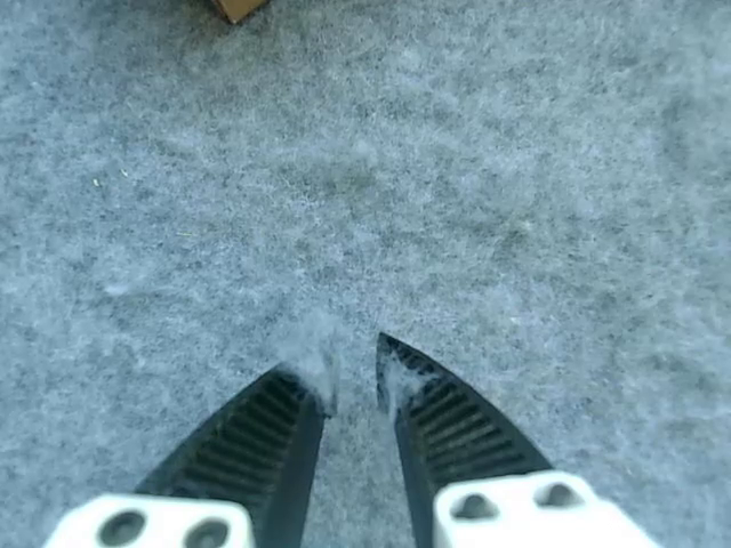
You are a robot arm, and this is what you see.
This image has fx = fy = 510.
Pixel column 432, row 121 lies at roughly 0.14 m from the camera.
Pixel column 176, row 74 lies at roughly 0.15 m from the camera.
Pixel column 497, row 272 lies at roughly 0.13 m from the camera.
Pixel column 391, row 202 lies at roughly 0.14 m from the camera.
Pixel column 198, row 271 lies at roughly 0.14 m from the camera.
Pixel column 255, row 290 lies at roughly 0.14 m from the camera.
